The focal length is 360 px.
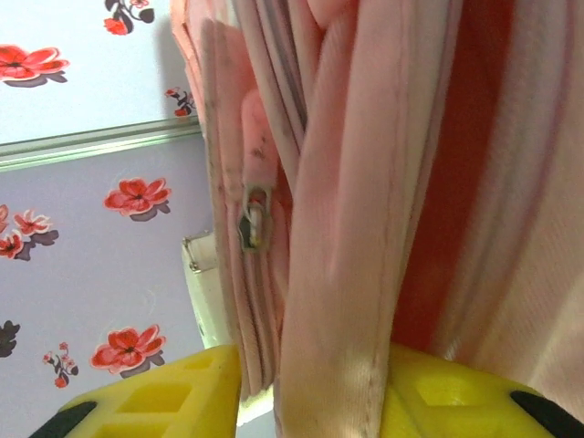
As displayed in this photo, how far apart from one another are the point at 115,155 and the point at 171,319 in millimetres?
329

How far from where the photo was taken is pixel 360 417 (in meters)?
0.075

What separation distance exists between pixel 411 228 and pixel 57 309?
688 mm

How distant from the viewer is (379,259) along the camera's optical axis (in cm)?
6.9

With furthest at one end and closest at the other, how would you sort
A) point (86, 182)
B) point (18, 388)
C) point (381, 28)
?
point (86, 182) > point (18, 388) > point (381, 28)

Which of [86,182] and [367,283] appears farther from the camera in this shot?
[86,182]

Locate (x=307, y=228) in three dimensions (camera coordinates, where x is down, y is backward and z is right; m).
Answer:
(0.002, -0.079, 0.003)

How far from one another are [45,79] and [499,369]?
61.4 cm

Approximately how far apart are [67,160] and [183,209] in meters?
0.226

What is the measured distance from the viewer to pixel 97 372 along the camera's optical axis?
1.927 feet

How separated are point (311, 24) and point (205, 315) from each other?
42.3 centimetres

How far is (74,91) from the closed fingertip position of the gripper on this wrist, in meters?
0.601

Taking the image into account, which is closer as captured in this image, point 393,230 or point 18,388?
point 393,230

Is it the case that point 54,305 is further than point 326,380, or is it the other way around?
point 54,305

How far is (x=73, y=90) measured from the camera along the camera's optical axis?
53.1cm

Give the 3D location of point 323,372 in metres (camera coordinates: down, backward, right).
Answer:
(0.033, -0.077, 0.006)

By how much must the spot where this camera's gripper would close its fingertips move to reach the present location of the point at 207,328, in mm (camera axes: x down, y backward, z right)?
(109, -379, -117)

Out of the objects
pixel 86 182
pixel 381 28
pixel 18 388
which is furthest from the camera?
pixel 86 182

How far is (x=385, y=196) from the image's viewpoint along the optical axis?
0.067 metres

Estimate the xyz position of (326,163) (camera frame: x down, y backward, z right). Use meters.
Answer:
(-0.012, -0.077, 0.007)

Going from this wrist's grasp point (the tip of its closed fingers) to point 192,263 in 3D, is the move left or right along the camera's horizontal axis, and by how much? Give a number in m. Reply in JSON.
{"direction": "left", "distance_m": 0.131}

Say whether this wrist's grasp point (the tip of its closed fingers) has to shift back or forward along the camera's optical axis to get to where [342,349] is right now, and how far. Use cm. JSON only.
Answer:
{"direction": "back", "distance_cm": 1.9}

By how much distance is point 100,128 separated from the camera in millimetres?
648

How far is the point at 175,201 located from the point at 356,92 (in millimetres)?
667

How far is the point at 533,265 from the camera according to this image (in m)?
0.078

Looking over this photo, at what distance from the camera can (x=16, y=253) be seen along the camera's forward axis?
59.4 centimetres

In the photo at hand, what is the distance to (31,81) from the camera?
48.7 centimetres
